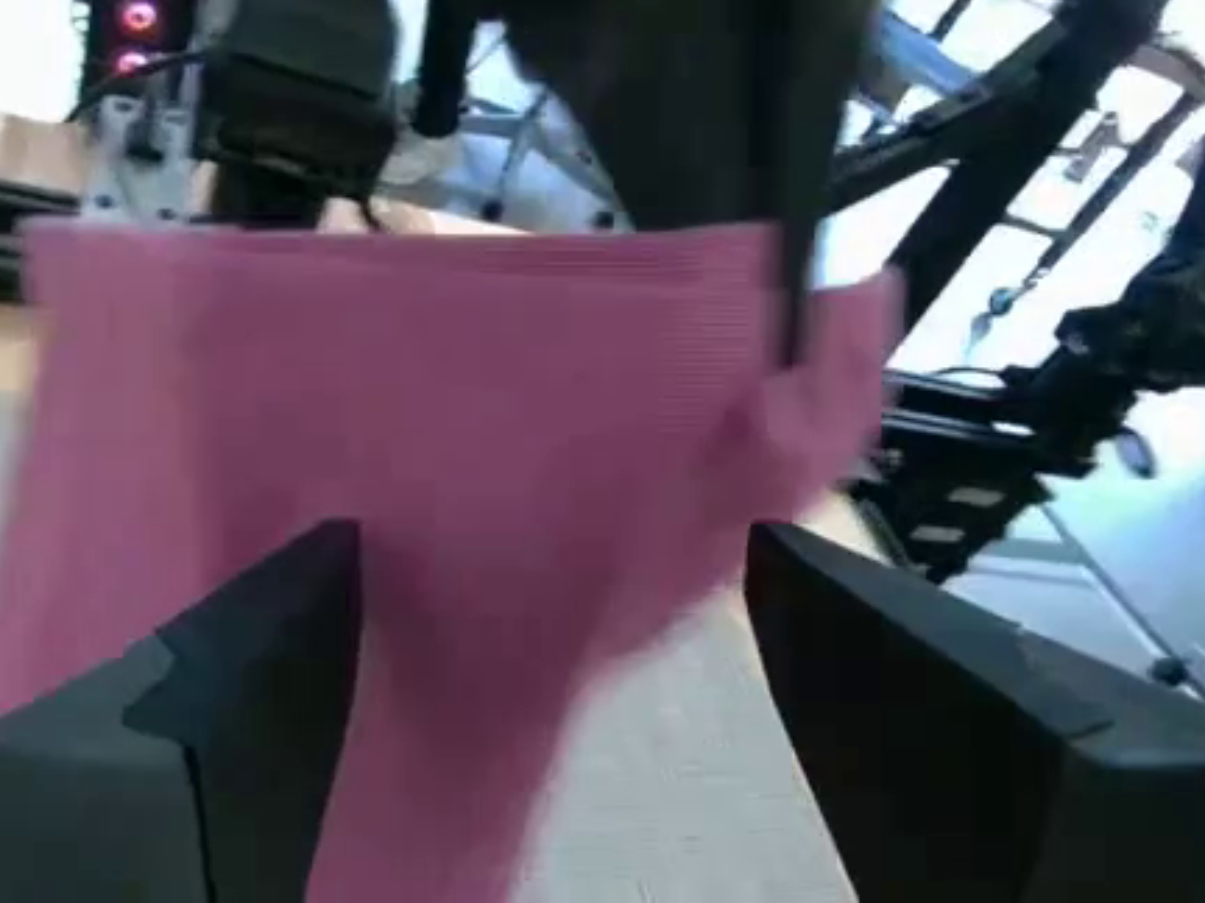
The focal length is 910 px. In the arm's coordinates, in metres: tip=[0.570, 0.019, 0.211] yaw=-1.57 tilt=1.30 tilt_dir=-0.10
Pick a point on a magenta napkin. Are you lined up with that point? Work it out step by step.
Magenta napkin: at (509, 397)
Spot straight below the gripper: (570, 566)
Gap right in the picture: about -0.013 m
Gap up in the picture: about 0.008 m
Picture right, in the arm's axes = (cos(yaw), sin(yaw)) = (cos(-1.57), sin(-1.57)) = (0.001, -1.000)
Picture up, in the arm's axes = (-sin(yaw), cos(yaw)) = (1.000, 0.001)
Move = gap right * picture right + gap up * picture up = -0.013 * (0.001, -1.000) + 0.008 * (1.000, 0.001) = (0.008, 0.013) m
New position = tip + move = (0.570, 0.019) + (0.008, 0.013) = (0.578, 0.032) m
Length of the move = sqrt(0.008^2 + 0.013^2) = 0.015 m
Lined up (within 0.02 m)? 0.015 < 0.02, so yes
